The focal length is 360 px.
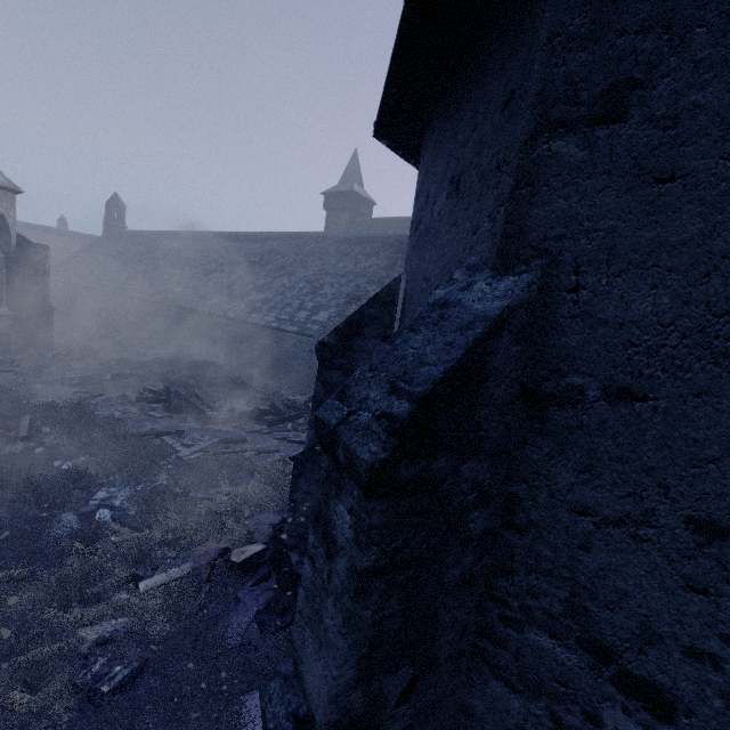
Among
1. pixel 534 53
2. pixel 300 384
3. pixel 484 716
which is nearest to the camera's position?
pixel 534 53

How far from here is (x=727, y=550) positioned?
68.6 inches

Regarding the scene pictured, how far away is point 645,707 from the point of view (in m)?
1.97

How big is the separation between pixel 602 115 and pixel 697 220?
0.72 meters

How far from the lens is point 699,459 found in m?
1.78

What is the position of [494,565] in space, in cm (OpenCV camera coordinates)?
(85, 131, 238)

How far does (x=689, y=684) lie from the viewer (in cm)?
186

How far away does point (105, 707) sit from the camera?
3.93 meters

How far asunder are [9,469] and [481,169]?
1061 cm

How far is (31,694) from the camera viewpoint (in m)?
3.93

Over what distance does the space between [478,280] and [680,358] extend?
111cm

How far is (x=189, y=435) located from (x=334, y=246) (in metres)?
15.9

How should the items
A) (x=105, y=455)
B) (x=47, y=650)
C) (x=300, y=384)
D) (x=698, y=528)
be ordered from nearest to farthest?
(x=698, y=528) → (x=47, y=650) → (x=105, y=455) → (x=300, y=384)

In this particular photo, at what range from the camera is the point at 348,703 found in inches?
79.6

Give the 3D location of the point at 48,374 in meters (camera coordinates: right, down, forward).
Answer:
(-12.89, 0.39, 14.86)

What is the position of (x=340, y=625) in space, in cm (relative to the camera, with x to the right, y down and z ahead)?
(-13, 137, 192)

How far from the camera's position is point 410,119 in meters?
4.98

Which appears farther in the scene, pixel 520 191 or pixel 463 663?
pixel 463 663

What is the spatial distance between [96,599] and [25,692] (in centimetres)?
118

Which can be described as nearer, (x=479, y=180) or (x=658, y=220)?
(x=658, y=220)

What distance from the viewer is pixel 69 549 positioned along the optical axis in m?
6.04

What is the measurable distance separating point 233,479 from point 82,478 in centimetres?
309

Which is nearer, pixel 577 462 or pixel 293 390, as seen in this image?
pixel 577 462
